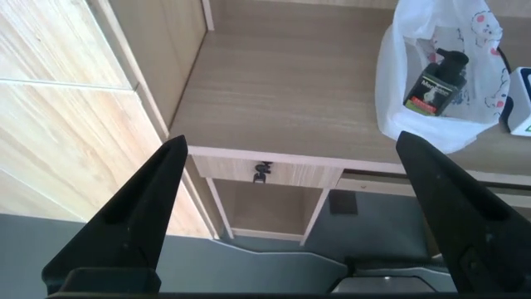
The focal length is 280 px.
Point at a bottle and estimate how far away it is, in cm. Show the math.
Pixel: (440, 84)
Opposite edges: (422, 71), (456, 94)
Span in the image = √((456 - 422)² + (94 - 71)²) = 41 px
True span ≈ 5.9 cm
Depth = focal length · true span / span in the image = 280 · 5.9 / 41 = 40.3 cm
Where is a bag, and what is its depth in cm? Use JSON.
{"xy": [454, 25], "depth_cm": 53.4}
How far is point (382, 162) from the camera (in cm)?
43.9
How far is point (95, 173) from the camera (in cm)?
60.5
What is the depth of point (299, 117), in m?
0.487
